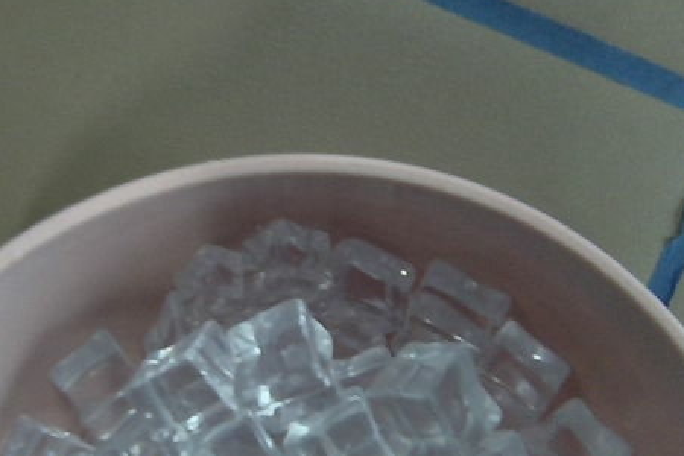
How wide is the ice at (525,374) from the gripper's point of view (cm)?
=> around 2 centimeters
